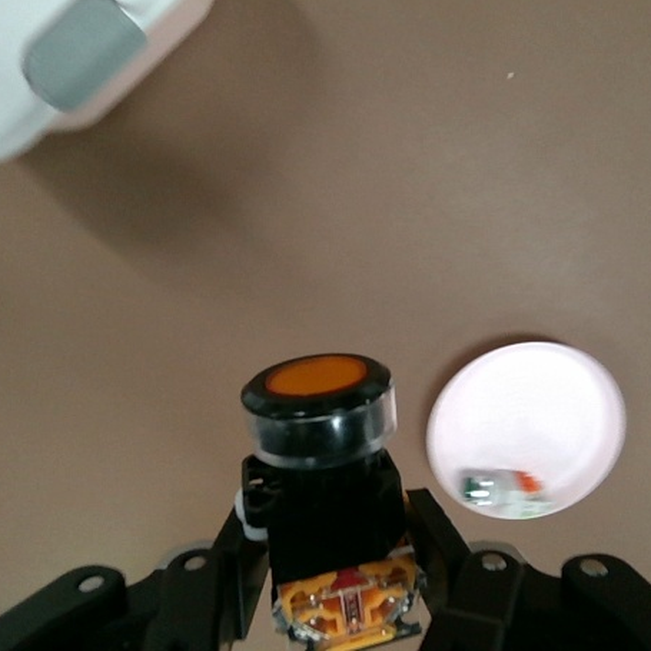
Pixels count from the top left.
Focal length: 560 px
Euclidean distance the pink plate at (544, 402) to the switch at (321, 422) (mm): 451
